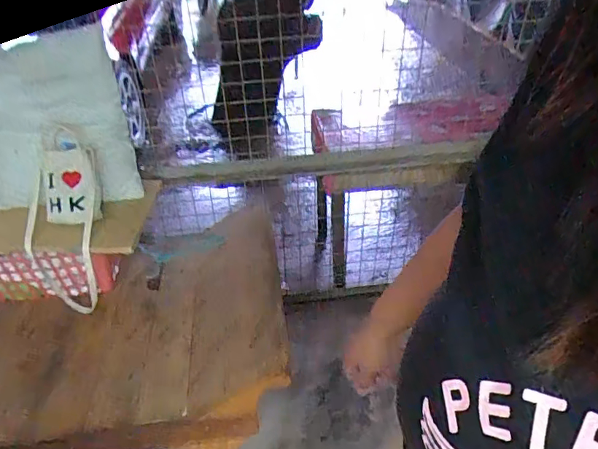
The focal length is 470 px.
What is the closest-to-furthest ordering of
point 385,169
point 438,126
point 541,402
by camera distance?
1. point 541,402
2. point 385,169
3. point 438,126

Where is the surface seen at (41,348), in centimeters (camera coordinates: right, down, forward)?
(-67.4, 32.5, 122.3)

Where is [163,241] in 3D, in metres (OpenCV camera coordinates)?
(-0.416, 0.053, 1.438)

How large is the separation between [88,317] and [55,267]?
6.66 inches

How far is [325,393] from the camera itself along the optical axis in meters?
1.498

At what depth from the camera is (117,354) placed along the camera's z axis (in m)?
1.288

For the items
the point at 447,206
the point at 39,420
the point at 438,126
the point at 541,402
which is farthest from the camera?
the point at 447,206

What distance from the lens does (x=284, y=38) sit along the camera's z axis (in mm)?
1274

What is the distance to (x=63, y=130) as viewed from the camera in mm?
1074

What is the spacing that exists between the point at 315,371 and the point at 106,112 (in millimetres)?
1038

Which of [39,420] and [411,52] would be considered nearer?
[39,420]

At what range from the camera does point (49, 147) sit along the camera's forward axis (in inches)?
43.24

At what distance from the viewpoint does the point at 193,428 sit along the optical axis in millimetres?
1041

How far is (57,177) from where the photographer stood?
1.099 meters

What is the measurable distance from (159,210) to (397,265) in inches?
40.90

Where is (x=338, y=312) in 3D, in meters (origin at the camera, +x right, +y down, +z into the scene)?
(0.149, 0.330, 1.759)

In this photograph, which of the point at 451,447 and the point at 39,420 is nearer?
the point at 451,447

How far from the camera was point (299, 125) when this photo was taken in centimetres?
139.4

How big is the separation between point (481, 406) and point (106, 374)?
1.267 m

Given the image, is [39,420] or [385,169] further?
[385,169]

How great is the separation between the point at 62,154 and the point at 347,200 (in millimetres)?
859

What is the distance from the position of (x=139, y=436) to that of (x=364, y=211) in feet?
3.297

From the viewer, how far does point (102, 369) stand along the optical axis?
1273 mm
